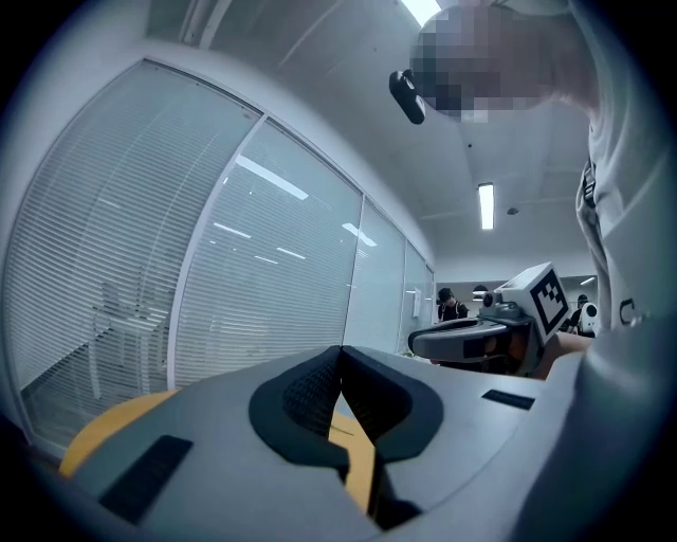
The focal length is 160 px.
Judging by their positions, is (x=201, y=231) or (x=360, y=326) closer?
(x=201, y=231)

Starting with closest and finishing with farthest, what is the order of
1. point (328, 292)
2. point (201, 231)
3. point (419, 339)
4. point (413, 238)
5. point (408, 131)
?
point (419, 339) → point (201, 231) → point (328, 292) → point (408, 131) → point (413, 238)

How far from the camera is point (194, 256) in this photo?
629mm

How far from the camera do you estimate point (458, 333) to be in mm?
136

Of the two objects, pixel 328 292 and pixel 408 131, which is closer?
pixel 328 292

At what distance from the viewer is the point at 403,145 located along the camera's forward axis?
223.8 centimetres

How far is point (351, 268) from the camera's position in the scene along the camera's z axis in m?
1.522

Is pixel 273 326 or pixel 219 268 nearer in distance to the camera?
pixel 219 268

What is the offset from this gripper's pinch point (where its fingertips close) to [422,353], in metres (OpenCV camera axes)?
(0.083, 0.037, 0.041)

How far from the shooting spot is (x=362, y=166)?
1866 mm

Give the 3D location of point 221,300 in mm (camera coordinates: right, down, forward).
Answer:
(-617, 156, 716)

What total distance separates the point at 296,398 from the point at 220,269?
90.1 cm

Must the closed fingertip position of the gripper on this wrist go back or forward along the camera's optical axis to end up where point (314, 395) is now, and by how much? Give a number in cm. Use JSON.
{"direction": "back", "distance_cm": 3.7}

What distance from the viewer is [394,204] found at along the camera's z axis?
2.425 meters

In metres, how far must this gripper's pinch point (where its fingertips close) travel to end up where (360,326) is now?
1.552

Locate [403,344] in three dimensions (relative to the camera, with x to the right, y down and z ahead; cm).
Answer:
(104.0, 120.4, 233.9)

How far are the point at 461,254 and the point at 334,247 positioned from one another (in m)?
4.534

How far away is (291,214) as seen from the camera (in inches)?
42.22

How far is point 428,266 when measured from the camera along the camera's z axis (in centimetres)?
365.1

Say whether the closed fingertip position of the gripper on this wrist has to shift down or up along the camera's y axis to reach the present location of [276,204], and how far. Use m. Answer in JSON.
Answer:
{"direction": "up", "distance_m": 0.497}

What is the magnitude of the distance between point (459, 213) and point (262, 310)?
14.994 ft

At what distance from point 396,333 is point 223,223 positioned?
2355 millimetres

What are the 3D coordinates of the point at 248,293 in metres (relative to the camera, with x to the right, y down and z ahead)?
(-0.517, 0.133, 0.825)

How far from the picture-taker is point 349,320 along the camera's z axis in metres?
1.444

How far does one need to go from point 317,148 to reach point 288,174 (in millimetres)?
477

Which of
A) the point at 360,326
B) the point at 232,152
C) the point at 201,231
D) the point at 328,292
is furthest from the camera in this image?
the point at 360,326

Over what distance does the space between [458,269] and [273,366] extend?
525.6 centimetres
